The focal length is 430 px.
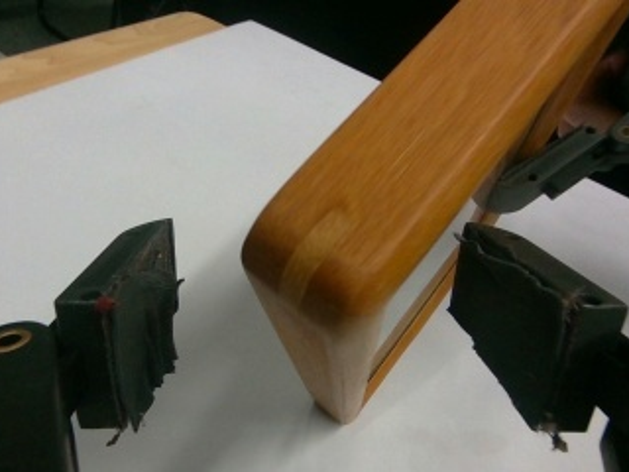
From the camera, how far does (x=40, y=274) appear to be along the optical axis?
0.683ft

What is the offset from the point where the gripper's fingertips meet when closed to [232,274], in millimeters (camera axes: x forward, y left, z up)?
(131, 47, -15)

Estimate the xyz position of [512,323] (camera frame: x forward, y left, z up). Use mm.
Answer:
(81, -36, -16)

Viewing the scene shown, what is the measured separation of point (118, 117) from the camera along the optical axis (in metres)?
0.316

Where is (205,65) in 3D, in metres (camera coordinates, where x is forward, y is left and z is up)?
(0.410, 0.107, 0.167)

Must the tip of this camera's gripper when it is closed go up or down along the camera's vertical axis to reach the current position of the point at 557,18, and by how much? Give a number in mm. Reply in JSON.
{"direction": "up", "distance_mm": 60}

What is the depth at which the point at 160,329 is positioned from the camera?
82 mm

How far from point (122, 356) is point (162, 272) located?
21 mm

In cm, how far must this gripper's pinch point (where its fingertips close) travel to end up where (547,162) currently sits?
9.6

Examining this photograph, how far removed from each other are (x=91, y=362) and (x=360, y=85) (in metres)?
0.458

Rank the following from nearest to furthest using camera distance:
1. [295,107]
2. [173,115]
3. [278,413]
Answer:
[278,413], [173,115], [295,107]

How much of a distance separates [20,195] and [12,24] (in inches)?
67.67

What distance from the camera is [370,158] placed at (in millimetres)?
79

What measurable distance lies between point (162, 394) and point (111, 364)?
0.450 feet

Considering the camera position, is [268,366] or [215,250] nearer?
[268,366]

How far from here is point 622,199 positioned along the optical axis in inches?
17.67

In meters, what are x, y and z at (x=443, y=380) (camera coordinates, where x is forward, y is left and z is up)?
(0.237, -0.069, -0.078)

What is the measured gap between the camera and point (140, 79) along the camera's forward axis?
1.185 ft

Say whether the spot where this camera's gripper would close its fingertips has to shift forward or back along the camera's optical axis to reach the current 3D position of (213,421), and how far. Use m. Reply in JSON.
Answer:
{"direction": "forward", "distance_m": 0.072}

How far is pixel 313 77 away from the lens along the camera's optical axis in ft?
1.496

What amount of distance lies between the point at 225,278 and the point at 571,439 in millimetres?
202

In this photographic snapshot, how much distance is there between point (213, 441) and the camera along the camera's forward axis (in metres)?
0.180

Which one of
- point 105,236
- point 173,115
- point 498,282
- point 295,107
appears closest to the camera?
point 498,282

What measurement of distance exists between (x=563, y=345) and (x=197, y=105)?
0.343 metres

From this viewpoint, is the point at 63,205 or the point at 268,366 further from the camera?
the point at 63,205

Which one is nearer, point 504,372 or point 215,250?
point 504,372

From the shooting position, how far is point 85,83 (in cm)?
33.3
